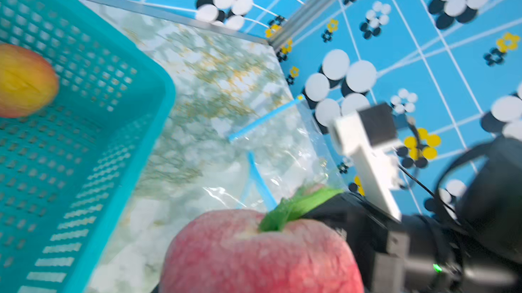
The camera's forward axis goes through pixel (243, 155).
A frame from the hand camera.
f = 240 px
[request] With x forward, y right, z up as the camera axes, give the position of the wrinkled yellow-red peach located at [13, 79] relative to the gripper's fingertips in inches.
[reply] [5.4, -9.3, 4.4]
